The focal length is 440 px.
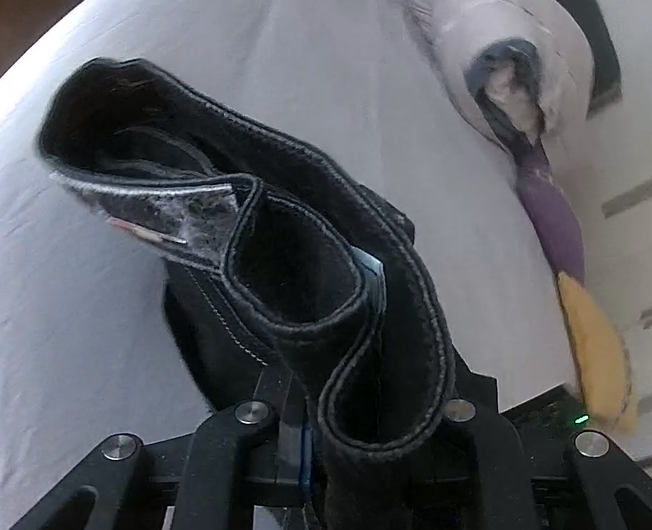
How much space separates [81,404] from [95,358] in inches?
0.85

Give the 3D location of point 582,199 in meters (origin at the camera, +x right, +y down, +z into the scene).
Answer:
(1.623, -0.391, 2.425)

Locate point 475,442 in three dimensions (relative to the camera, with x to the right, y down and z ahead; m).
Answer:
(0.026, 0.032, 0.070)

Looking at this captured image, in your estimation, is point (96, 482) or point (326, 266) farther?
point (326, 266)

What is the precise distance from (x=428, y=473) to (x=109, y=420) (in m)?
0.14

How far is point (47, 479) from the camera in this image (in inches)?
5.07

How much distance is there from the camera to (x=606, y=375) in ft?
3.02

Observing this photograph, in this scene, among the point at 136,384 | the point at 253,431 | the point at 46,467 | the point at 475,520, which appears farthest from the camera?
the point at 136,384

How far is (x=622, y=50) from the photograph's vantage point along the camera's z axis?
1651 millimetres

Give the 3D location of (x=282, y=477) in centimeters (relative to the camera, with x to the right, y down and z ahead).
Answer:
(-0.8, 3.9, 7.4)

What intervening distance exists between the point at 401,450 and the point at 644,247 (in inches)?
110.09

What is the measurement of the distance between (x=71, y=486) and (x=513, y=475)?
0.07 m

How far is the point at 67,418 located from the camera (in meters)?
0.15

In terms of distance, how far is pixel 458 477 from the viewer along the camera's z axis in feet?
0.23

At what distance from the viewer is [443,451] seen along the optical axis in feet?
0.25

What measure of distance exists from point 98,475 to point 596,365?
114.7 centimetres

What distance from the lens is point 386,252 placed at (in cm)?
9.2

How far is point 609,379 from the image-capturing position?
916 mm

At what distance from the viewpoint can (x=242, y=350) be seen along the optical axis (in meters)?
0.15

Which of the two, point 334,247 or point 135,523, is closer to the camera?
point 135,523

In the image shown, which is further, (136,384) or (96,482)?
(136,384)

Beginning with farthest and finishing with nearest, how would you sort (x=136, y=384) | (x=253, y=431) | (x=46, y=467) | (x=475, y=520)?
1. (x=136, y=384)
2. (x=46, y=467)
3. (x=253, y=431)
4. (x=475, y=520)

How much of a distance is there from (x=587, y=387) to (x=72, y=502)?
1.14 meters
